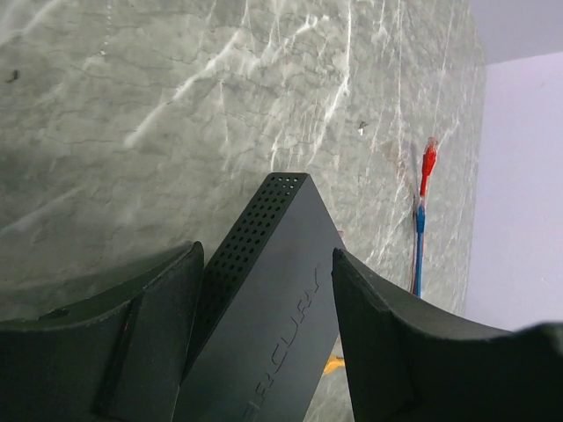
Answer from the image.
Between the surface at (50, 188) and the surface at (384, 25), what's closest to the camera? Answer: the surface at (50, 188)
Between the surface at (87, 114) and the surface at (533, 186), what's closest to the camera? Answer: the surface at (87, 114)
Between the surface at (358, 329) and the surface at (201, 74), what's closest to the camera? Answer: the surface at (358, 329)
how far is it the surface at (201, 74) to the surface at (533, 186)
I need it in cm. Answer: around 79.1cm
What is the Euclidean distance between the surface at (50, 188) and the surface at (87, 114) (cm)? Answer: around 2.7cm
What's the camera's distance to the surface at (256, 261) (cm)? Answer: around 14.7cm
